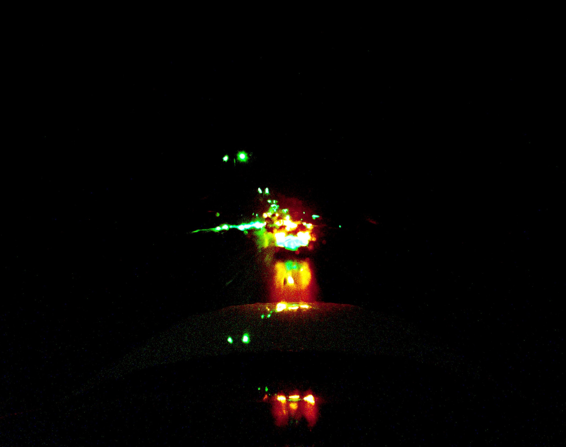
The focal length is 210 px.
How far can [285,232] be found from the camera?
9.94 metres

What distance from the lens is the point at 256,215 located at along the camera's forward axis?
57.6 m

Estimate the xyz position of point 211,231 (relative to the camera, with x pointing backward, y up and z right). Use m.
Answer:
(-18.57, -0.83, -6.58)

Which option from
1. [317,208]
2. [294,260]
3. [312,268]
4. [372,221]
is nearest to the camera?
[312,268]

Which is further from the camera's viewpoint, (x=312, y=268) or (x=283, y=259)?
(x=283, y=259)

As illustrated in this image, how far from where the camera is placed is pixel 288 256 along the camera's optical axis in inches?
369

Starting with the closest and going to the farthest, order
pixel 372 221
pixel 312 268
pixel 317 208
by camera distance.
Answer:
pixel 312 268
pixel 372 221
pixel 317 208

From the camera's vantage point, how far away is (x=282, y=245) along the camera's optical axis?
9808 mm

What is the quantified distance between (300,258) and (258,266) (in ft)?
8.67

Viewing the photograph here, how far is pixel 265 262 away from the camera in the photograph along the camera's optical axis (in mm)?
7913

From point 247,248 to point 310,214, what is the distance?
4339cm

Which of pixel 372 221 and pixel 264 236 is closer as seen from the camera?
pixel 372 221

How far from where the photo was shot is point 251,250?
11.5 m

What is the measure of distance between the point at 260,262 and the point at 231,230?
671 inches

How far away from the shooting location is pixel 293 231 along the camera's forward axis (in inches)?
393

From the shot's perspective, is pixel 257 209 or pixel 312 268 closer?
pixel 312 268

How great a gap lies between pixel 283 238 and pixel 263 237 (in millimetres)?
48161

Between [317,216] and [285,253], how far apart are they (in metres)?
45.6

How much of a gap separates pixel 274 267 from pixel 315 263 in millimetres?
1648

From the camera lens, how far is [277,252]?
1000 centimetres

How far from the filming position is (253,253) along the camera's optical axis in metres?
10.4

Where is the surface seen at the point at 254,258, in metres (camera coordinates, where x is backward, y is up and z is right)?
(-9.07, -1.54, -1.41)

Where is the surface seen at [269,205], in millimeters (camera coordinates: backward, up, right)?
(-57857, 4421, -4858)
